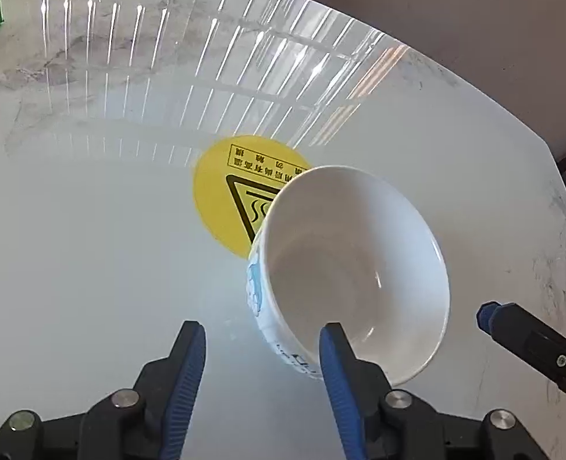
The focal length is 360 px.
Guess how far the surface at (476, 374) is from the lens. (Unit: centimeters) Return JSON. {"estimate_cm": 25.6}
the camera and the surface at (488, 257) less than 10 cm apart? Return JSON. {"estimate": false}
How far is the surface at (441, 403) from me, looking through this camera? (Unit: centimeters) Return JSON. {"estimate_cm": 22.9}
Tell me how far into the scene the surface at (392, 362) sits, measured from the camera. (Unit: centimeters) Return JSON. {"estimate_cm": 16.9}
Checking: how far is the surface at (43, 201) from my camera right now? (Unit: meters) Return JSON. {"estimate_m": 0.172}
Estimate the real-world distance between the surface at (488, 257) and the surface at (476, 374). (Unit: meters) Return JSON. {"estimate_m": 0.128}
